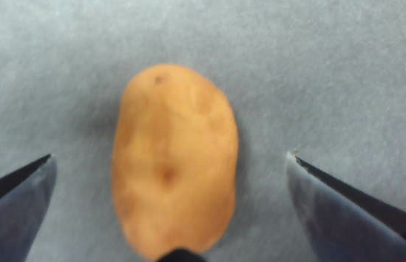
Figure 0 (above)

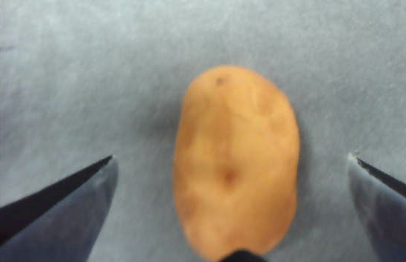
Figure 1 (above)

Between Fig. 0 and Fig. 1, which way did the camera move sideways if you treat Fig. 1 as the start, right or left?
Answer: right
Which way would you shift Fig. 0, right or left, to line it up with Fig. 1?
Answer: right
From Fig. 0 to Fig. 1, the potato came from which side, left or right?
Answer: left
